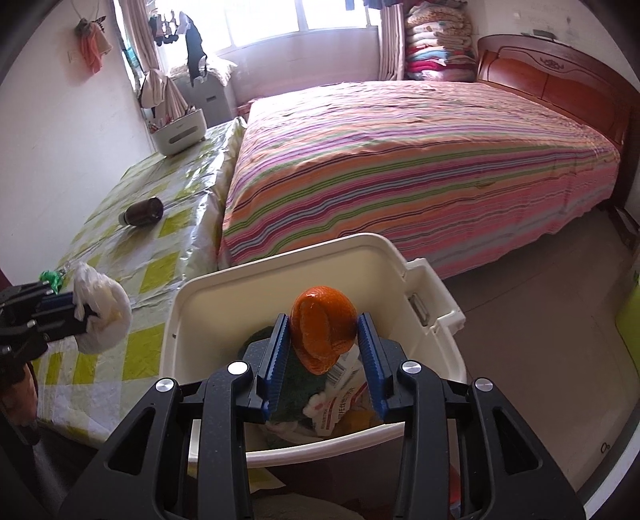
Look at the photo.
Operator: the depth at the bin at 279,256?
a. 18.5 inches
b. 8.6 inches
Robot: b. 8.6 inches
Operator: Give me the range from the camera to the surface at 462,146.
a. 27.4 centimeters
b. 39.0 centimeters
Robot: b. 39.0 centimeters
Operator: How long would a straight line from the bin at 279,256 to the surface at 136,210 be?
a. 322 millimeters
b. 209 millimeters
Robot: a. 322 millimeters
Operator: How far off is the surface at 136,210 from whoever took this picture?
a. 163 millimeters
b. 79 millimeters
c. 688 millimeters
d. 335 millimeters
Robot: d. 335 millimeters
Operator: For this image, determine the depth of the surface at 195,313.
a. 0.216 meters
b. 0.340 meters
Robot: a. 0.216 meters
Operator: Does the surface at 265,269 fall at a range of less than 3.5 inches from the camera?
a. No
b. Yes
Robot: a. No
